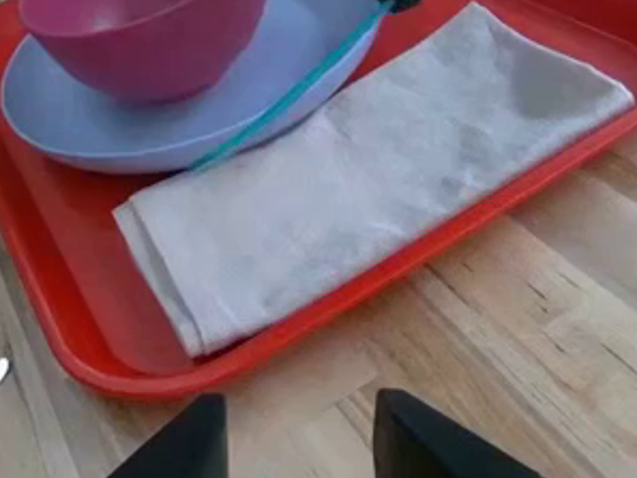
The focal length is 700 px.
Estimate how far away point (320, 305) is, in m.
0.291
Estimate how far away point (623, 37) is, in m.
0.369
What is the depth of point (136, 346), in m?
0.326
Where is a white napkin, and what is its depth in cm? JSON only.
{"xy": [254, 232], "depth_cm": 34.2}
